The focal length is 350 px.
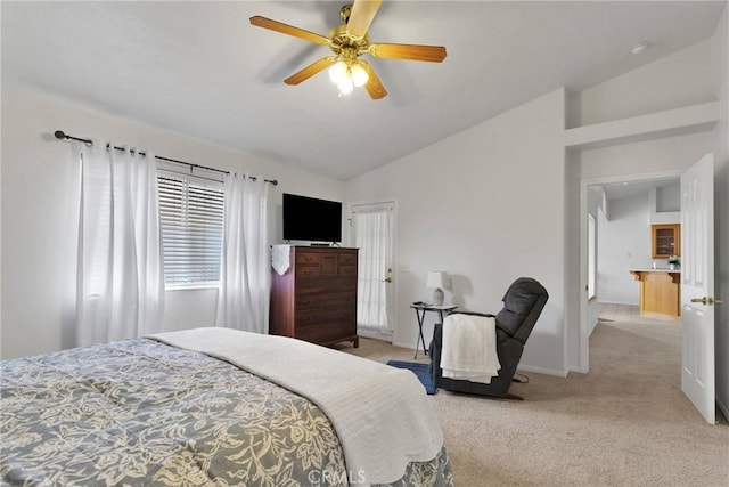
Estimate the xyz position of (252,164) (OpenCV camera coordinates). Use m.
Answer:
(-1.34, -0.94, 4.22)

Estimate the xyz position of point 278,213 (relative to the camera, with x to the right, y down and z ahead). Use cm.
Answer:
(-111, -38, 456)

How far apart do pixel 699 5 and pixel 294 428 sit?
161 inches

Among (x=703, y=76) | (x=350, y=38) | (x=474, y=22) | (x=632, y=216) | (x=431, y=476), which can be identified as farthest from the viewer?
(x=632, y=216)

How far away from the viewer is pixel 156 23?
88.0 inches

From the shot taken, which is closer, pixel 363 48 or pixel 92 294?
pixel 363 48

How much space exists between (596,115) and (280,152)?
360cm

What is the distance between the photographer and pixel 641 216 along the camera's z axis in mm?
8984

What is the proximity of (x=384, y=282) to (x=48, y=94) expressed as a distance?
159 inches

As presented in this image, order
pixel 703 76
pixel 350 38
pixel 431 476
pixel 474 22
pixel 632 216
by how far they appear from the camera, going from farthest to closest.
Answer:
pixel 632 216, pixel 703 76, pixel 474 22, pixel 350 38, pixel 431 476

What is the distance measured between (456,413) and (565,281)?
6.53 ft

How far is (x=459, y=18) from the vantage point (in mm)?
2582

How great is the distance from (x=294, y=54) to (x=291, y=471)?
271 centimetres

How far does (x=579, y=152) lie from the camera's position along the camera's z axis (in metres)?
4.07

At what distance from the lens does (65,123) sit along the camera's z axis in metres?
2.81

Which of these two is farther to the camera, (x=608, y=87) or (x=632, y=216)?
(x=632, y=216)

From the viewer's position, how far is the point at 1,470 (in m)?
0.85

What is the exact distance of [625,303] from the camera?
926 cm

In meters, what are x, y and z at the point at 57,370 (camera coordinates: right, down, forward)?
(-1.34, 0.55, 1.54)

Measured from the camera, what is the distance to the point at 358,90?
3301 mm

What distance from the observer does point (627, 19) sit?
2846 millimetres

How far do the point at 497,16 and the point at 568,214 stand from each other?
7.68ft

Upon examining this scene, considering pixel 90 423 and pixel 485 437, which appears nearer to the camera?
pixel 90 423
